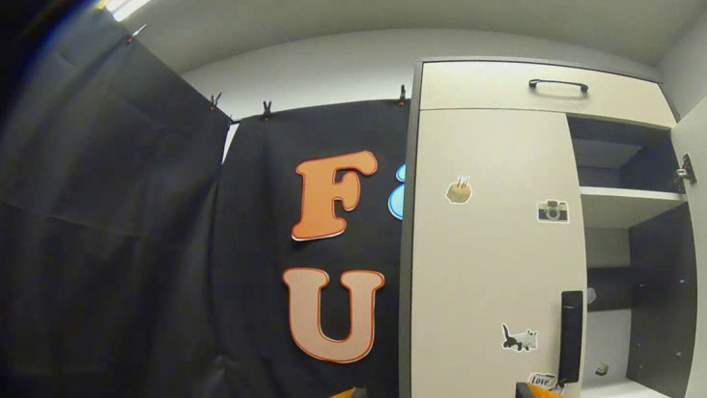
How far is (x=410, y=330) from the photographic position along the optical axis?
40.3 cm

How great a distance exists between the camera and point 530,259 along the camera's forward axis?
0.376m

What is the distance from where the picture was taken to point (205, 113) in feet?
3.354

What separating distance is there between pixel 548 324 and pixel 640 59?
2581 millimetres

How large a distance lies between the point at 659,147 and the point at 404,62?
173.0 centimetres

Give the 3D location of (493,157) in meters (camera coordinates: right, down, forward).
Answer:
(0.218, -0.081, 0.456)

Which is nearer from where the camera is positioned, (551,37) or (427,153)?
(427,153)

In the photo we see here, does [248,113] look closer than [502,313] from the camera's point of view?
No

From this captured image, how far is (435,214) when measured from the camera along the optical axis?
1.490ft

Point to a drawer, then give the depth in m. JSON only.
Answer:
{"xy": [541, 92], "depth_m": 0.474}

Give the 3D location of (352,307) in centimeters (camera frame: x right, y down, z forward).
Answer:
(-1.6, 37.0, 89.0)

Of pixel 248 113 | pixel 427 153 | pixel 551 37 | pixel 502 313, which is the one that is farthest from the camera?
pixel 551 37

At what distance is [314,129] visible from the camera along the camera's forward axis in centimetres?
115.8

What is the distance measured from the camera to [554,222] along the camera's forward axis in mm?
382

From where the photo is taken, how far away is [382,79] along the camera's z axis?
1816 mm

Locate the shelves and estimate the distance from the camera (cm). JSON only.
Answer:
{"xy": [628, 205], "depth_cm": 40.5}

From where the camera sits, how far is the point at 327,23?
6.895 ft

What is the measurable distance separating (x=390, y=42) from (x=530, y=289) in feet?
7.085

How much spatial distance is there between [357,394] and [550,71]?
67.0 centimetres
